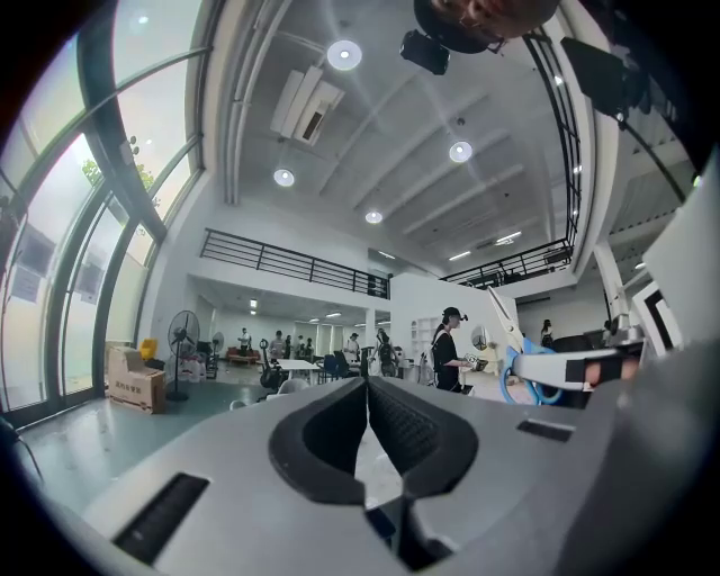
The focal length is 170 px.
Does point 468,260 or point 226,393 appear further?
point 468,260

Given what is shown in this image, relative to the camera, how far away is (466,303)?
3704mm

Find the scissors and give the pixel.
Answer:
(530, 365)

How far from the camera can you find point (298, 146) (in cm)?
340.8

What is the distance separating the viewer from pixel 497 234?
19.923ft

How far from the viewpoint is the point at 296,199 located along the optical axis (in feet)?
15.489

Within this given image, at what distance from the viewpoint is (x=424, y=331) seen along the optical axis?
14.124 feet

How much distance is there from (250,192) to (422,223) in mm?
5883

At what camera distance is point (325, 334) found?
6.906 metres

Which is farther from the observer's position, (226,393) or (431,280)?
(431,280)

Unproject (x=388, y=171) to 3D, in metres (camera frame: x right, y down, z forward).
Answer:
(0.758, -3.303, 4.104)

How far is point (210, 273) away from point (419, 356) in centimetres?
552.5

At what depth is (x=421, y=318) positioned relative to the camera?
4483 mm

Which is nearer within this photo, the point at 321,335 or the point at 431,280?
the point at 431,280

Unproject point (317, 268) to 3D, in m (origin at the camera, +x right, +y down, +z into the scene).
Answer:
(-1.247, -0.636, 4.749)

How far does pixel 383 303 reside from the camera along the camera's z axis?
5.577 metres

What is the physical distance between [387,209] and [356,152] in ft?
7.555

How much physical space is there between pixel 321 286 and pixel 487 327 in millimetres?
4278
